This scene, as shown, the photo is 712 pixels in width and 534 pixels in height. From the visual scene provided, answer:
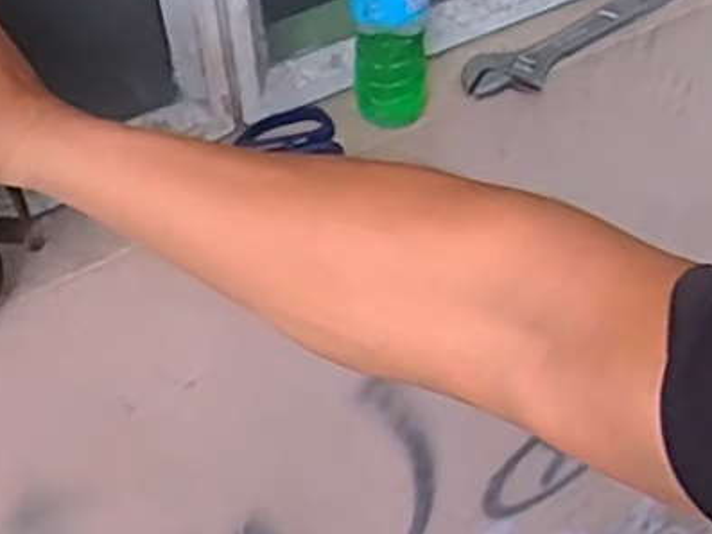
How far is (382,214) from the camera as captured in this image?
435mm

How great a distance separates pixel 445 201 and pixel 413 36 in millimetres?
357

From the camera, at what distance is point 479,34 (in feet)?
2.95

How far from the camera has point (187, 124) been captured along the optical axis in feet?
2.63

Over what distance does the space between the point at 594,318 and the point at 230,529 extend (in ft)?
2.58

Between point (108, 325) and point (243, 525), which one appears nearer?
point (108, 325)

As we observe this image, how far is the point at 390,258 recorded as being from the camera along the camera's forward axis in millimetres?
428

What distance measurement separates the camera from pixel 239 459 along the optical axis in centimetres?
100.9

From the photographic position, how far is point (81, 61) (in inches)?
28.52

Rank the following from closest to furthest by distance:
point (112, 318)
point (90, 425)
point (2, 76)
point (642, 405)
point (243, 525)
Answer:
1. point (642, 405)
2. point (2, 76)
3. point (112, 318)
4. point (90, 425)
5. point (243, 525)

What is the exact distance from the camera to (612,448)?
0.39 meters

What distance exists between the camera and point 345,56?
2.747ft

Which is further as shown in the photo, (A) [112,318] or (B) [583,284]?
(A) [112,318]

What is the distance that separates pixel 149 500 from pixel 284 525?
0.22 m

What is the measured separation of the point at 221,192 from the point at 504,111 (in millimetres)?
466

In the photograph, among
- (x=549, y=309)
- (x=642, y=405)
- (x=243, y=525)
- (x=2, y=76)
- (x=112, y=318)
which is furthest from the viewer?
(x=243, y=525)

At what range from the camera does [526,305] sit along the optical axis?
1.336 ft

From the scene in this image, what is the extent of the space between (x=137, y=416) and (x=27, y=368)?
13.9 cm

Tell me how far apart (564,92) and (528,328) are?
1.688 ft

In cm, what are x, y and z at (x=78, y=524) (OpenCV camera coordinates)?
(-25.1, 23.2, 93.4)

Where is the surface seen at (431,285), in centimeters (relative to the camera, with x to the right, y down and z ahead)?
(3.1, 0.8, 42.3)

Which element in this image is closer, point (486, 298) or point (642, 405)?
point (642, 405)

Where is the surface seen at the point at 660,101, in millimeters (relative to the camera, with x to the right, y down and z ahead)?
(307, -167, 1016)
